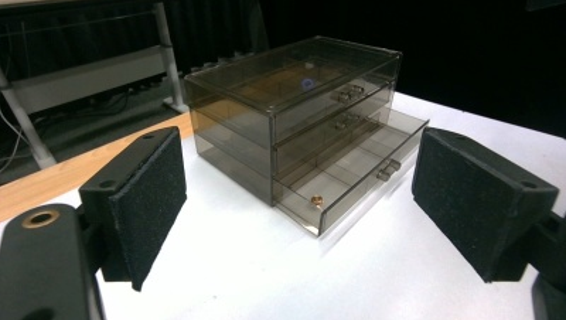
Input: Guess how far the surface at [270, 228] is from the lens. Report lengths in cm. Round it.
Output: ~29cm.
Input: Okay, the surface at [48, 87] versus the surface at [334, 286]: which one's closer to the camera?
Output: The surface at [334, 286].
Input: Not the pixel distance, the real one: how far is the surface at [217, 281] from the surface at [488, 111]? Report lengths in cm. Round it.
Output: ~76cm.
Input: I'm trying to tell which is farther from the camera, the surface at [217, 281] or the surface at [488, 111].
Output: The surface at [488, 111].
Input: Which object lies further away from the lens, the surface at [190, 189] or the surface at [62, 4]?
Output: The surface at [62, 4].
